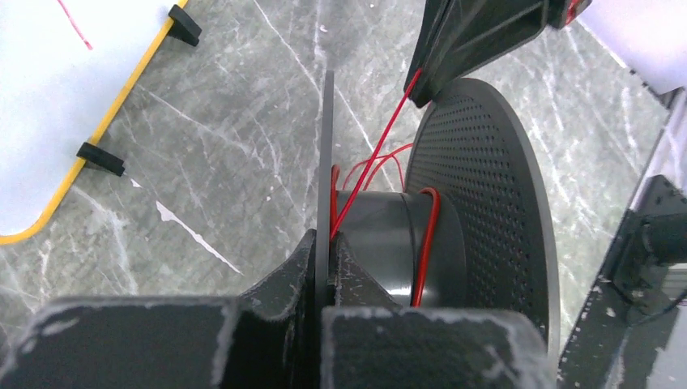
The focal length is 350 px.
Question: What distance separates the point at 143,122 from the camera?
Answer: Maybe 32.2 centimeters.

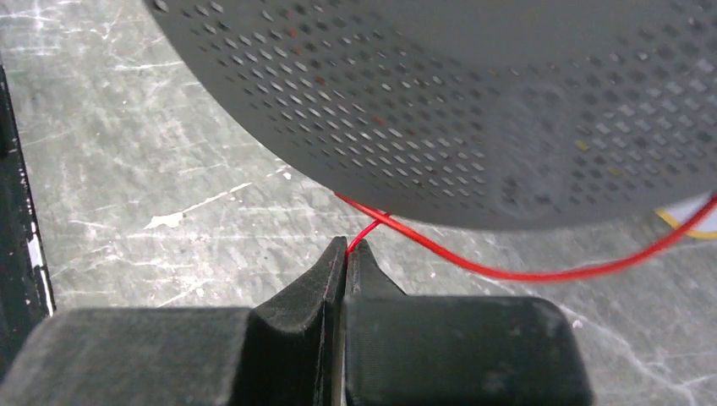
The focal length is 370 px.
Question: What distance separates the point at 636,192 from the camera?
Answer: Maybe 10.9 centimeters.

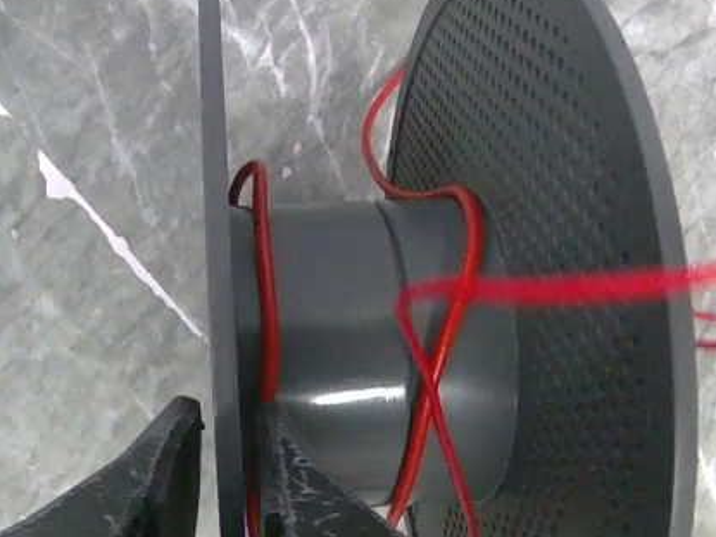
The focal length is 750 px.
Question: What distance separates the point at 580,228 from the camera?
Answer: Maybe 13.6 centimeters.

